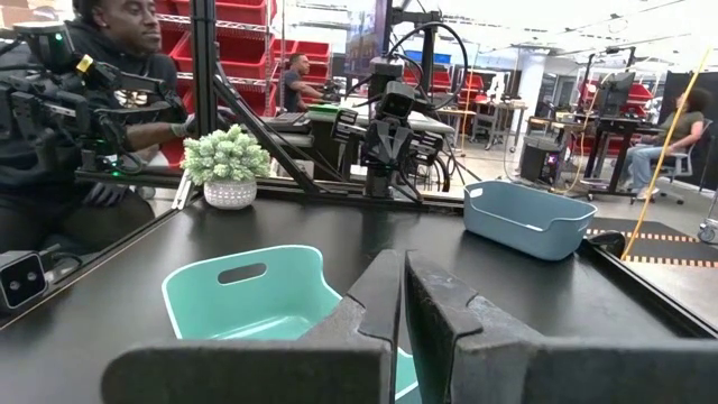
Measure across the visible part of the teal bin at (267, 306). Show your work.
True span ~ 14.3 cm
Edges: (168, 313), (327, 285)
Span in the image = sqrt((327 - 168)**2 + (313 - 285)**2) = 161 px
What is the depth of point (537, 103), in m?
4.560
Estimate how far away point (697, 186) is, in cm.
419.7
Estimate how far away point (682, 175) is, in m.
4.201
